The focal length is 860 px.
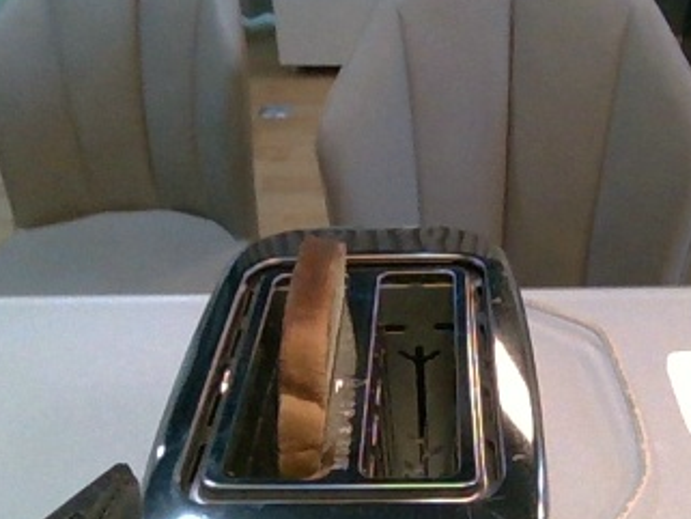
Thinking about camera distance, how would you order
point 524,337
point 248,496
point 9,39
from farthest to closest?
point 9,39 > point 524,337 > point 248,496

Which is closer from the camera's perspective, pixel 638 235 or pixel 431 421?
pixel 431 421

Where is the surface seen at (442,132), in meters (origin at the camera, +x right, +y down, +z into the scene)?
(0.127, -0.163, 1.115)

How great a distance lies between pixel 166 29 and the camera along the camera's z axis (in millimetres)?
1390

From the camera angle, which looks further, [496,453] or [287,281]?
[287,281]

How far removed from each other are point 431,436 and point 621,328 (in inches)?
12.98

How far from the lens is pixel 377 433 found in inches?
14.38

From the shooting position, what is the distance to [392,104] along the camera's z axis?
1086 millimetres

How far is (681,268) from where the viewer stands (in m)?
1.076

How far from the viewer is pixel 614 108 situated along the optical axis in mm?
1070

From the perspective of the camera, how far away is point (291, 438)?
33.0 centimetres

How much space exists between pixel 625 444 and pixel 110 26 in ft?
3.664

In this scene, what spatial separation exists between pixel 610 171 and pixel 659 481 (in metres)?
0.618

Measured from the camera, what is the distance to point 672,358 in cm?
66.8

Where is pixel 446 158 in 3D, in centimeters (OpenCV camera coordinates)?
(13.4, -13.2, 112.9)

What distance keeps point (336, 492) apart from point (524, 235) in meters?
0.921

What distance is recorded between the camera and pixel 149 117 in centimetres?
147.2

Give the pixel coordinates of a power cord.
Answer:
[644,449]
